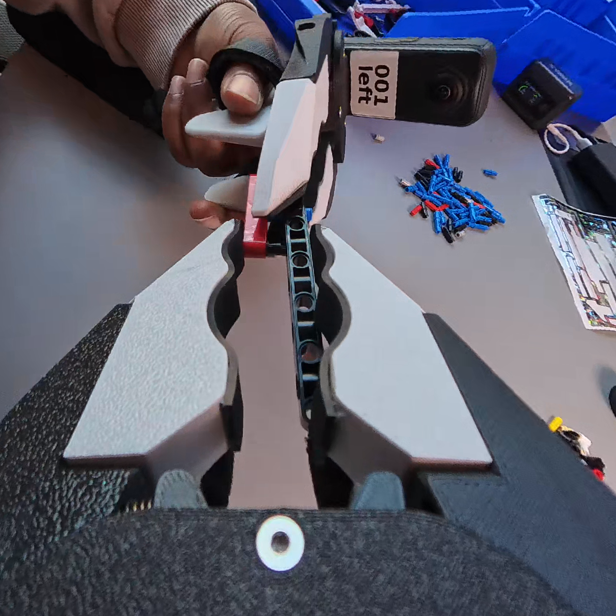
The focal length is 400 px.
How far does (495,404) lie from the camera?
77 millimetres

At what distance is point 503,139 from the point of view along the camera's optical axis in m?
0.499

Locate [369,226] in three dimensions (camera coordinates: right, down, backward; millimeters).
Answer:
(51, -73, -338)

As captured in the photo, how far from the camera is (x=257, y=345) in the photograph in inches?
10.02

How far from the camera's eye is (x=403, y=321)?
0.093 metres

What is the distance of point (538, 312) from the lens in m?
0.384

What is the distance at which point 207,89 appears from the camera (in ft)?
0.644

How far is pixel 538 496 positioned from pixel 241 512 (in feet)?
0.143

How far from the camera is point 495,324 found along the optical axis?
1.162 feet

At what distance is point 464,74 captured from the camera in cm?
20.8

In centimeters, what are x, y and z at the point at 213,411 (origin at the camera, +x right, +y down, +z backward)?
(-1.7, 1.8, -7.2)

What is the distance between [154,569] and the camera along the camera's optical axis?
5.0 cm

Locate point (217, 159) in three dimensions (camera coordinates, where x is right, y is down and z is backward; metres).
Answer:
(-0.052, -0.086, -0.216)

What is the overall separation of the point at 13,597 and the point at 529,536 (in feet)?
0.211
